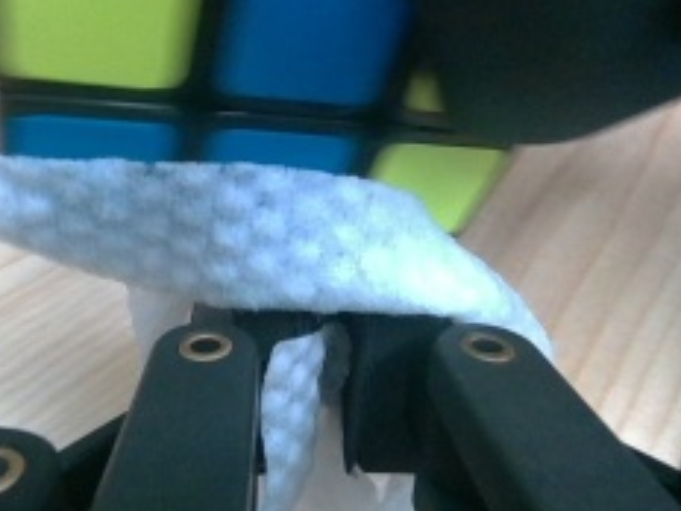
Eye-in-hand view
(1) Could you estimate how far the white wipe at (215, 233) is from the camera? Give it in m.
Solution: 0.066 m.
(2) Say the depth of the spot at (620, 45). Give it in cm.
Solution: 5.2 cm.
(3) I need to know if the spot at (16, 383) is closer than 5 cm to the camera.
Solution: Nope.
